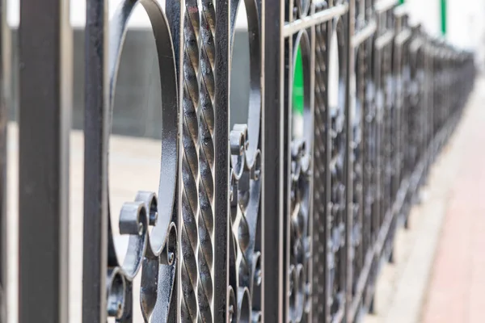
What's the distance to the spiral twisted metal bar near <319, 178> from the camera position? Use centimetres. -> About 292.3 centimetres from the camera.
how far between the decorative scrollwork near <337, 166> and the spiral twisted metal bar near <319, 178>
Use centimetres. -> Just about 23.7 centimetres.
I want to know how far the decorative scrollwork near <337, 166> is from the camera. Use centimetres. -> The camera is 315.1 centimetres from the decorative scrollwork near <337, 166>.
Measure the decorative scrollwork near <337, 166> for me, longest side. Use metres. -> I'd put the decorative scrollwork near <337, 166> at 0.757 metres.
